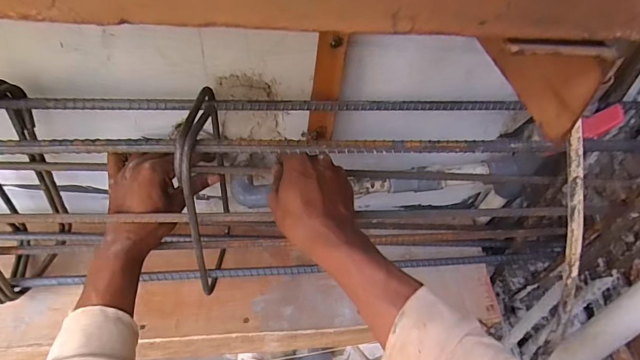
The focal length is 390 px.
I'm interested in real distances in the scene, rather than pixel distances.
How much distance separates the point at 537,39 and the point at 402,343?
236mm

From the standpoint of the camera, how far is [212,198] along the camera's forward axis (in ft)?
1.914

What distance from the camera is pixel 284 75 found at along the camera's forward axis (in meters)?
0.442

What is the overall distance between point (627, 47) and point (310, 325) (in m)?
0.445

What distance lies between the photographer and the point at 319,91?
17.98 inches

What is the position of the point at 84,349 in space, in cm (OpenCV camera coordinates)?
(-18.4, 13.3, 30.4)

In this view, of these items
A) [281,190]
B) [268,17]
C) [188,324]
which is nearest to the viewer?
[268,17]

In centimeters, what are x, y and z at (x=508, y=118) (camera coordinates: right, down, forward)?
(25.6, -8.3, 52.9)

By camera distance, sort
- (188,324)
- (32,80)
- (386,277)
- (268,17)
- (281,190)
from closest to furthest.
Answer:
1. (268,17)
2. (386,277)
3. (281,190)
4. (32,80)
5. (188,324)

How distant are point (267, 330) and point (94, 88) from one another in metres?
0.348

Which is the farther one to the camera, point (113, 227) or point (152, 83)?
point (152, 83)

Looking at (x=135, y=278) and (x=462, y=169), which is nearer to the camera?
(x=135, y=278)

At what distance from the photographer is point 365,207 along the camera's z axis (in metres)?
0.626

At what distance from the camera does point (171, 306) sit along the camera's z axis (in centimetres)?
49.6

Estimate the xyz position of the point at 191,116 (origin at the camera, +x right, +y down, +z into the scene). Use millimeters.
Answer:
(-116, -57, 349)

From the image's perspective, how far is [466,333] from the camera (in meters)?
0.265

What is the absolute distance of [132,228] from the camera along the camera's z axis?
1.254 feet

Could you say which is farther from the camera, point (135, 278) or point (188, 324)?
point (188, 324)

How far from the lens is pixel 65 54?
0.395 metres

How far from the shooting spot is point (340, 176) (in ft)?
1.264

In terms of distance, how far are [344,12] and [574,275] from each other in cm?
28.2

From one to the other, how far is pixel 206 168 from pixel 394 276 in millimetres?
257

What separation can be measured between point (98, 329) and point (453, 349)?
0.905 feet
